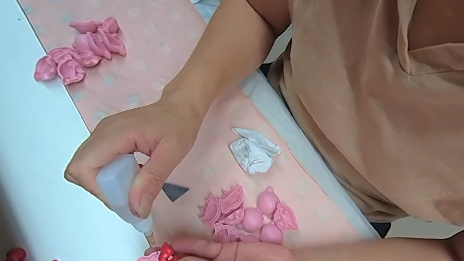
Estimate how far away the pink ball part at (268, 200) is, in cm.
31.5
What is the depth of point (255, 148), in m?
0.316
